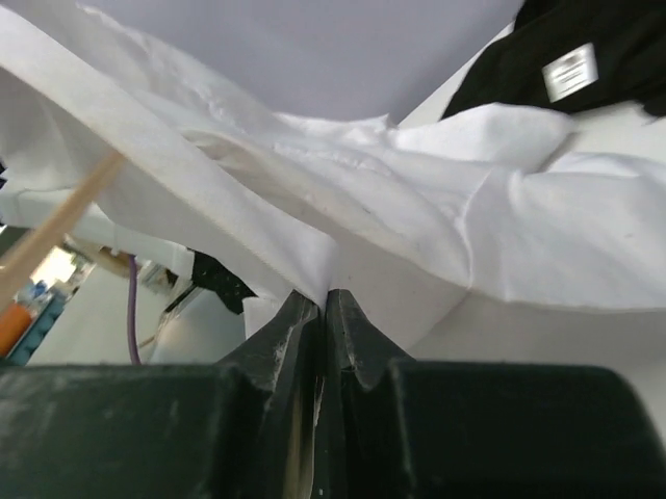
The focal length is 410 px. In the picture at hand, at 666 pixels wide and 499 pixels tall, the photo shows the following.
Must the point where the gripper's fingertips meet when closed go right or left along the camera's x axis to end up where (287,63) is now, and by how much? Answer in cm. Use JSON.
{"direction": "left", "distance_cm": 6.1}

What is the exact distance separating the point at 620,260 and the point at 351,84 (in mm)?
484

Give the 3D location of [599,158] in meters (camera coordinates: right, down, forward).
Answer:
(0.185, -0.060, 0.277)

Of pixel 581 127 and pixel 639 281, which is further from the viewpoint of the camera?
pixel 581 127

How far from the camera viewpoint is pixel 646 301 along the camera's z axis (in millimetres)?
214

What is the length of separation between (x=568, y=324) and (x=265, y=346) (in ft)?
0.718

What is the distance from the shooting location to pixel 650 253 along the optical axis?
0.733 feet

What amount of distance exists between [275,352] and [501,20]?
2.087 feet

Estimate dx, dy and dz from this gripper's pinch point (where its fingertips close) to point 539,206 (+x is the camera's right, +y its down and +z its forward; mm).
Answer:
(145, -46, 128)

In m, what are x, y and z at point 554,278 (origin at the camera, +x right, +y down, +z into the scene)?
(0.139, 0.020, 0.252)

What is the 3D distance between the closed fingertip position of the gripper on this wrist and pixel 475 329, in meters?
0.183

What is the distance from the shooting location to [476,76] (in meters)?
0.419

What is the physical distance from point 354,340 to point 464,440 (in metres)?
0.064

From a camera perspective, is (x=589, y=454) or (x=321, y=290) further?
(x=321, y=290)

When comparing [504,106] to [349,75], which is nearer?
[504,106]

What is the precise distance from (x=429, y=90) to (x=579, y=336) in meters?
0.482

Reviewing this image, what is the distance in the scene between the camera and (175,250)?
1.322ft

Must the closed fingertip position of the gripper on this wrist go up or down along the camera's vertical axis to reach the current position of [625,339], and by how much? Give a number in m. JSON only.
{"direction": "down", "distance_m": 0.031}

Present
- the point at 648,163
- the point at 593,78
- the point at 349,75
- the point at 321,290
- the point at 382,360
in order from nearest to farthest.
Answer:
the point at 382,360 → the point at 321,290 → the point at 648,163 → the point at 593,78 → the point at 349,75

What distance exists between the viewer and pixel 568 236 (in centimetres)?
25.7

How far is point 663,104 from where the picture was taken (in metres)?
0.278

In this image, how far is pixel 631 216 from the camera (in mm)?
237

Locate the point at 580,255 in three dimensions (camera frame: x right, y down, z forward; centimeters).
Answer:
(15.3, 0.5, 24.8)

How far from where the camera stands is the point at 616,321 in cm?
22.2

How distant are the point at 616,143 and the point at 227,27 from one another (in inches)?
20.07

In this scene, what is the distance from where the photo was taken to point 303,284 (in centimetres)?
13.1

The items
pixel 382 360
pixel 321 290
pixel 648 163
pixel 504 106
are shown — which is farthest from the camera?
pixel 504 106
